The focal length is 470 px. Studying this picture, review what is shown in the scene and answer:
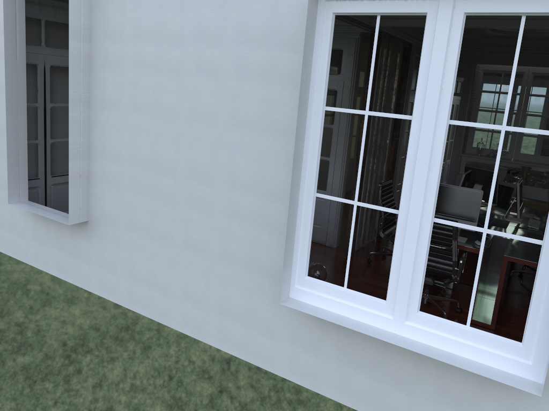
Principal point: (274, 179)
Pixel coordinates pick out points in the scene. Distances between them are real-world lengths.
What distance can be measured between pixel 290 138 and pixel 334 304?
3.66ft

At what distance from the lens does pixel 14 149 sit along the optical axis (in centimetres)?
466

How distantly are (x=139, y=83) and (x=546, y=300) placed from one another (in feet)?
10.4

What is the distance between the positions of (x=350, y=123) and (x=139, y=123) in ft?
9.83

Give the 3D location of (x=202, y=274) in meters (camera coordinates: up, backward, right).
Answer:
(-0.75, -3.74, -0.57)

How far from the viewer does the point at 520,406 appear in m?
2.63

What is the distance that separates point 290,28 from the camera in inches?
121

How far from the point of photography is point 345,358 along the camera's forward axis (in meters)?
3.17

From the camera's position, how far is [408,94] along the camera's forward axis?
271 inches

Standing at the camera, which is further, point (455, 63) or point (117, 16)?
point (117, 16)

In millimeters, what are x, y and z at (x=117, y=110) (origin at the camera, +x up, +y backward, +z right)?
(581, -4018, -1332)

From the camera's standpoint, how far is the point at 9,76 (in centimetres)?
449

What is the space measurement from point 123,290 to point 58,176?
7.68ft

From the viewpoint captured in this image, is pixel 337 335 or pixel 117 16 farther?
pixel 117 16

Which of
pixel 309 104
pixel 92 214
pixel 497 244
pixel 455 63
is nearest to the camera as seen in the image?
pixel 455 63

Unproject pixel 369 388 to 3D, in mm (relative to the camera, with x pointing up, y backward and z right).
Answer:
(-1374, -3103, 618)

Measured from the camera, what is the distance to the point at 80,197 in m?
4.28

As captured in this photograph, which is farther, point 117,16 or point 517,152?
point 517,152

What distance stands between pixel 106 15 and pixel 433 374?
3.62 m

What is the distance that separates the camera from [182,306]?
390 centimetres

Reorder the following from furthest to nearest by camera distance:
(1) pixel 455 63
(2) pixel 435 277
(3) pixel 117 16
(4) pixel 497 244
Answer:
(2) pixel 435 277, (4) pixel 497 244, (3) pixel 117 16, (1) pixel 455 63

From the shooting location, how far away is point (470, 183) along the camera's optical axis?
6334 mm

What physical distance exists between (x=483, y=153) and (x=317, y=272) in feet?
15.1
